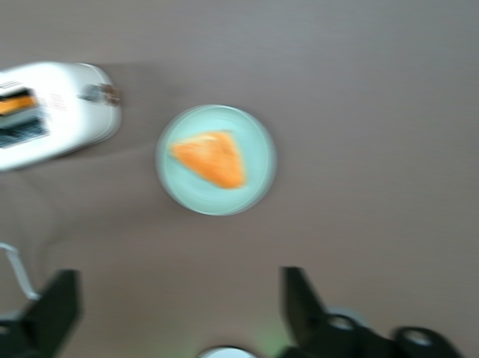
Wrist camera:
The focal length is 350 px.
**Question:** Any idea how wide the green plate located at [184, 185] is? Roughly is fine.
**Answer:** 20 centimetres.

